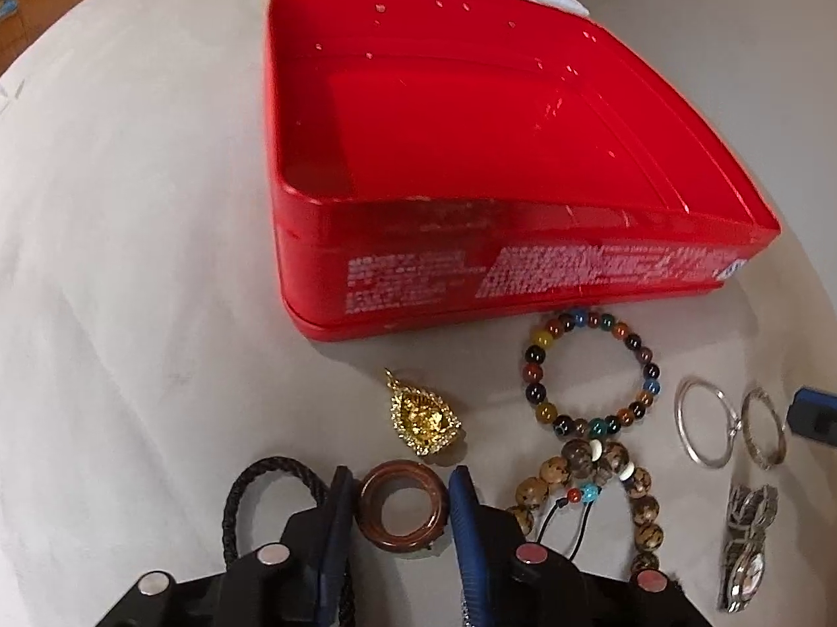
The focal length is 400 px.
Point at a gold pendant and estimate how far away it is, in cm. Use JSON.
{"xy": [421, 417], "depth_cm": 11.9}
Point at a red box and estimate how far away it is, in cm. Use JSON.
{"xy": [472, 152], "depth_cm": 17.6}
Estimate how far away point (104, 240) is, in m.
0.123
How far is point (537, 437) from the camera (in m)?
0.124
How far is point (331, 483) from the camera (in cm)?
10.4
